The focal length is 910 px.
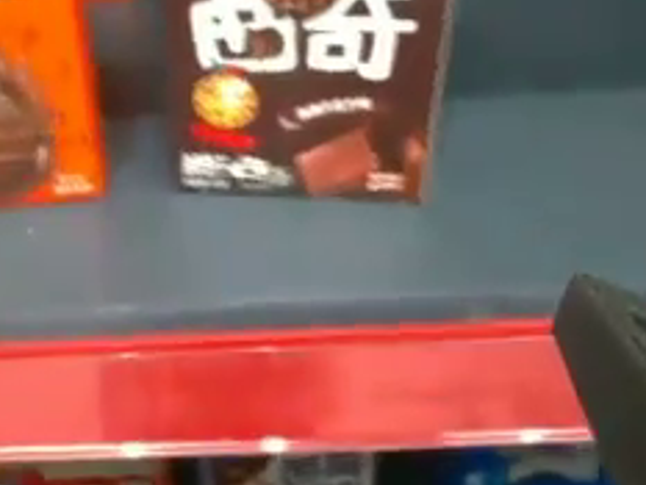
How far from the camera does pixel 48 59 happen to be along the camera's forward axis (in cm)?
29.9

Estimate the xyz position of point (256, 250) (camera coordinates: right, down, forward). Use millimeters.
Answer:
(-24, 3, 315)

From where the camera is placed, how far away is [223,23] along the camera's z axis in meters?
0.30

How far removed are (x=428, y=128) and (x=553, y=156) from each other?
0.07 metres

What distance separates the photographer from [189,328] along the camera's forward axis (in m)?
0.29

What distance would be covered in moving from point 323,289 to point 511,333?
2.30 inches

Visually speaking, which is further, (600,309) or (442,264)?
(442,264)

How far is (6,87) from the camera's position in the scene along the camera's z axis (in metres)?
0.30

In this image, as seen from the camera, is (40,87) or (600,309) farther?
(40,87)

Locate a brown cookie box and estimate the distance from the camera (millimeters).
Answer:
(314, 12), 299 millimeters

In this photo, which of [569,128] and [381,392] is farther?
[569,128]

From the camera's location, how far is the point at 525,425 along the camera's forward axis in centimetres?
30.7

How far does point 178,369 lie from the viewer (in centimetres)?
28.5

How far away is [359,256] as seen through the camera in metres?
0.32

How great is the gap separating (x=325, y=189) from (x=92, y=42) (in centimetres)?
16.9

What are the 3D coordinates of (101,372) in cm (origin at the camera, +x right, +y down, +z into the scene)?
(-7.0, 4.1, 28.2)

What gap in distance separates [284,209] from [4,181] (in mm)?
101

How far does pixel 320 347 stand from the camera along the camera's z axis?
28.9 cm
